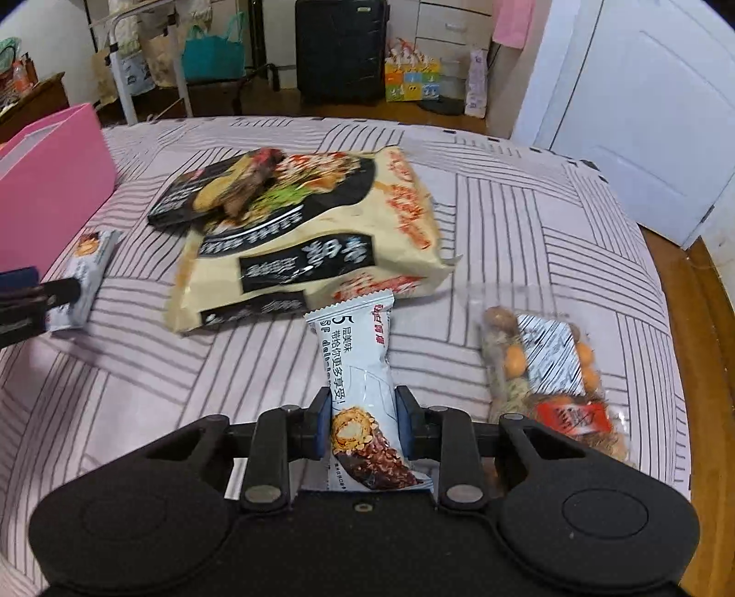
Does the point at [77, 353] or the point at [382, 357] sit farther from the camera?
the point at [77, 353]
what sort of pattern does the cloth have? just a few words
dark lines in different directions
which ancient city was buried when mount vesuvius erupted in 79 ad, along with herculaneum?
it was pompeii.
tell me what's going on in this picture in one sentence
a black gripper is positioned around a small white snack wrapper on a cloth-covered surface, with other food packets lying nearby and a room in the background.
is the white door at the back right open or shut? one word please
shut
